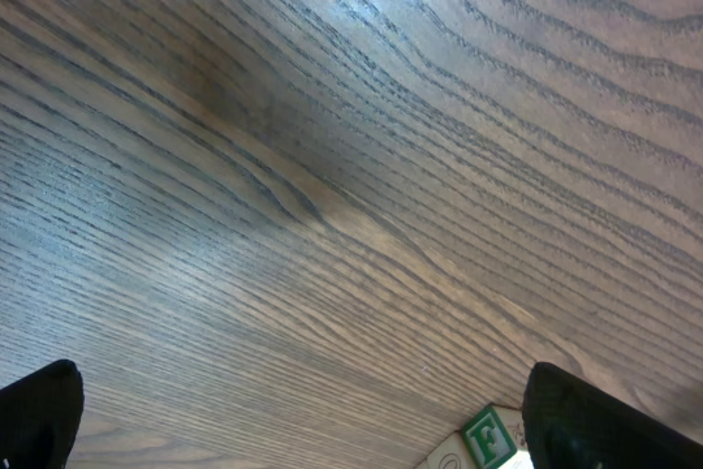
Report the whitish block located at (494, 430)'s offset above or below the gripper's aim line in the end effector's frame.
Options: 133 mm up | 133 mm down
133 mm down
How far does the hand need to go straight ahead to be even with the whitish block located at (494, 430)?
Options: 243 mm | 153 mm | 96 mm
96 mm
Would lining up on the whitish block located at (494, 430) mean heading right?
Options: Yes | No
Yes
